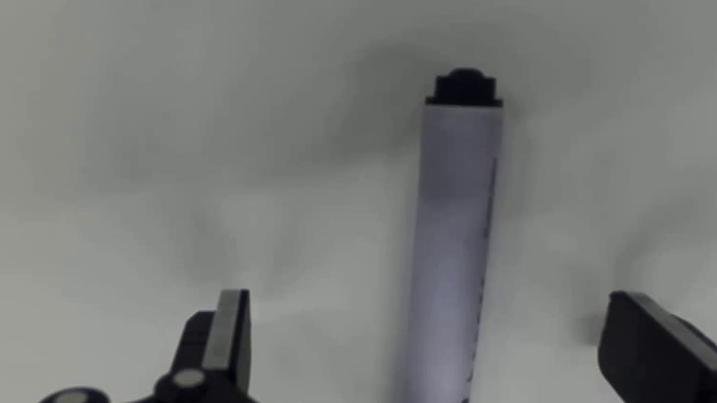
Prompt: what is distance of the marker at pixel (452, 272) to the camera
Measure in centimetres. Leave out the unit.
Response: 14.8

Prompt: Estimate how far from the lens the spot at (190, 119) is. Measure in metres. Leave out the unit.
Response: 0.157

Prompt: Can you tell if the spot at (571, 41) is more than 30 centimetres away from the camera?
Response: no

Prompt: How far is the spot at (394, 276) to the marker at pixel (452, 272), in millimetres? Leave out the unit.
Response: 20

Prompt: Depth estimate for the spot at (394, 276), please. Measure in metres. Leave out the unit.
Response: 0.163

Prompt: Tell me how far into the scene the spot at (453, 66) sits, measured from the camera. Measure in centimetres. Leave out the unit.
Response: 15.6

